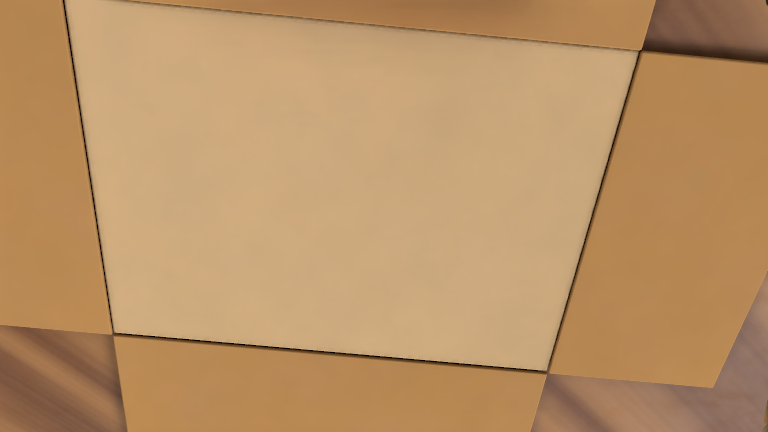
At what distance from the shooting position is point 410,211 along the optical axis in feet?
1.041

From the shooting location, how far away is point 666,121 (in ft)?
0.948

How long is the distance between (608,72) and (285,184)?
0.460 feet

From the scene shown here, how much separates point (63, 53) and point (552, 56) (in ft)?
0.624

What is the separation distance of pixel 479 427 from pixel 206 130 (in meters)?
0.214

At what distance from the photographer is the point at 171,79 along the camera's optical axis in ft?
0.944

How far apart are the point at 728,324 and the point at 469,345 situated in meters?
0.123

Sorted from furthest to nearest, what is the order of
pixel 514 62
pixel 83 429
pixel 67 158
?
pixel 83 429, pixel 67 158, pixel 514 62

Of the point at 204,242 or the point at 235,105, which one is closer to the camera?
the point at 235,105

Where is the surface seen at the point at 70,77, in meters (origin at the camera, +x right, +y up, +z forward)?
(-0.125, 0.055, 0.287)

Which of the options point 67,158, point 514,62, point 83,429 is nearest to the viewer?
point 514,62

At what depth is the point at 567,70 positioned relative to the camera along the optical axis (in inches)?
11.04

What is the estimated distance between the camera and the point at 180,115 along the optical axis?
0.296m

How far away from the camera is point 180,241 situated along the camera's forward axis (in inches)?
12.99

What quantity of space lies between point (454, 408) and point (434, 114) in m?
0.169

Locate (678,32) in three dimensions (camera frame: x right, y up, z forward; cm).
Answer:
(11.2, 7.0, 27.4)

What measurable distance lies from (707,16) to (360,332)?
0.677 ft

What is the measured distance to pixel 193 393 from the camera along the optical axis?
381mm

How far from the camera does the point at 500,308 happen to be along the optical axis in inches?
13.58

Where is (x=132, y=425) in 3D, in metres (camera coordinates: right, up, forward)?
(-0.138, -0.115, 0.396)

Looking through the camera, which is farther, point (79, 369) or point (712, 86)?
point (79, 369)

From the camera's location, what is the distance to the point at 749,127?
28.9 centimetres

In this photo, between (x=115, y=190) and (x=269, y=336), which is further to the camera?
(x=269, y=336)
